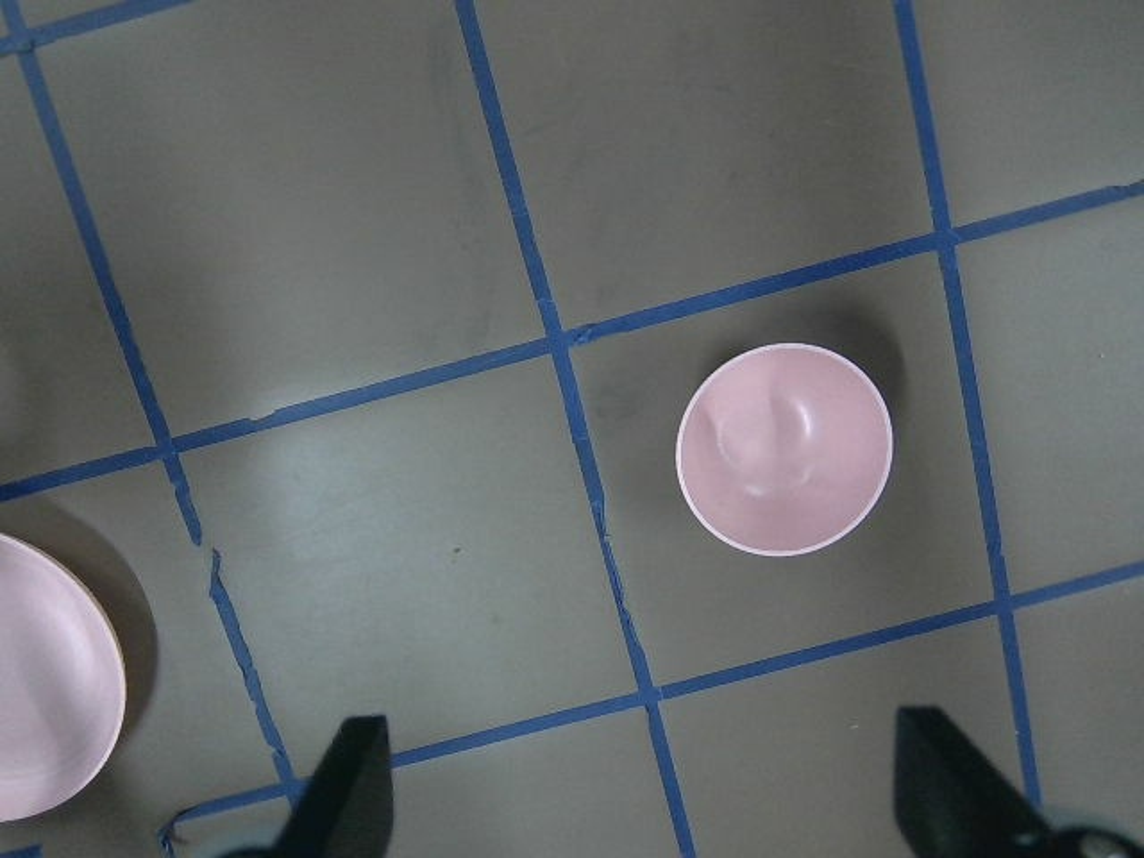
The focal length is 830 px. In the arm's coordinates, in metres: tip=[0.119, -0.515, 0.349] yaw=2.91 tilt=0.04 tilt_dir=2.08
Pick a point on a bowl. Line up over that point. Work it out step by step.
Bowl: pixel (783, 445)
Going straight down, the gripper lands at: (584, 449)
Error right in the picture: about 0.122 m
Error up in the picture: about -0.001 m
Picture right, in the arm's axes = (cos(yaw), sin(yaw)) = (cos(2.91), sin(2.91)) = (-0.973, 0.230)
Picture up, in the arm's axes = (-sin(yaw), cos(yaw)) = (-0.230, -0.973)
Move = error right * picture right + error up * picture up = 0.122 * (-0.973, 0.230) + (-0.001) * (-0.230, -0.973) = (-0.118, 0.029) m
Goal = tip + move = (0.119, -0.515) + (-0.118, 0.029) = (0.001, -0.486) m
Distance to move = sqrt((-0.118)^2 + 0.029^2) = 0.122 m
Lined up to begin with (within 0.02 m)? 0.122 >= 0.02, so no
